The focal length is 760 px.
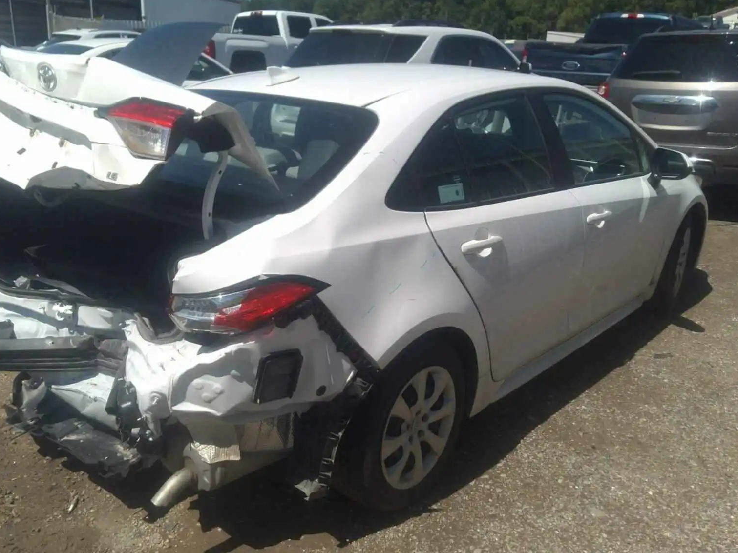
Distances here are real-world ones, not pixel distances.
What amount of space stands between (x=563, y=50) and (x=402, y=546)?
9897 millimetres

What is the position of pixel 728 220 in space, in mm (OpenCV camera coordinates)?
(3655, -566, 7956)

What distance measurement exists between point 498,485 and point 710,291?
3296mm

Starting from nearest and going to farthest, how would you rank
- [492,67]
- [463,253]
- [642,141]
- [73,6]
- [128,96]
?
[128,96] < [463,253] < [642,141] < [492,67] < [73,6]

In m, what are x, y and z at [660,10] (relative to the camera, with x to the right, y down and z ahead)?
(22.92, -20.99, 61.95)

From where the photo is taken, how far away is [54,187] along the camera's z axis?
8.64 feet

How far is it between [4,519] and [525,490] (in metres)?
2.16

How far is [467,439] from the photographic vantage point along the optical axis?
12.0 feet

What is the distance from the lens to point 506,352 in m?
3.34

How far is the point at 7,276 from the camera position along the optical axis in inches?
123

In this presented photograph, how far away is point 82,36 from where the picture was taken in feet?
48.6

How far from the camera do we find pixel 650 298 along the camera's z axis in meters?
4.93

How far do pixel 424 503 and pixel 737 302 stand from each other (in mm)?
3524

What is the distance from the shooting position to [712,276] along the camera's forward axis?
6161 millimetres

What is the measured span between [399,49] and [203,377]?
7.00 m

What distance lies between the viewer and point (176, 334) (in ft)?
7.97

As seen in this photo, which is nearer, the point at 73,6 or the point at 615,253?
the point at 615,253

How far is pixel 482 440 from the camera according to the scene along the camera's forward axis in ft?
11.9

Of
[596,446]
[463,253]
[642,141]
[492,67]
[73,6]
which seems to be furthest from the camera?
[73,6]

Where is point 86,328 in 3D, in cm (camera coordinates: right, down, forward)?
(-102, 19, 270)

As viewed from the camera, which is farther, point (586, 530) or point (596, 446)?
point (596, 446)

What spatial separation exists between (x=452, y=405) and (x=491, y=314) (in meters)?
0.41

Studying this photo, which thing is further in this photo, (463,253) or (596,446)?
(596,446)
